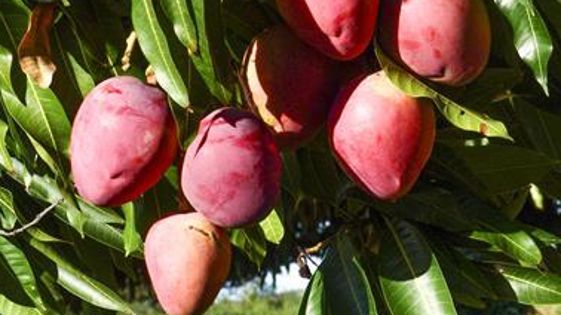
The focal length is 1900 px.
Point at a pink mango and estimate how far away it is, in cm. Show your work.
Location: (120, 141)
Edges: (100, 204), (140, 82)
Size in pixels = √((140 - 100)² + (204 - 82)²) = 128 px
True size ≈ 10.2 cm
Distance from the camera = focal length × true size / size in pixels = 1900 × 10.2 / 128 = 151.4 cm
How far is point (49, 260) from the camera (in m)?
2.046
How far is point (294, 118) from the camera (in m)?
1.559
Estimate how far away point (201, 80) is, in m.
1.553
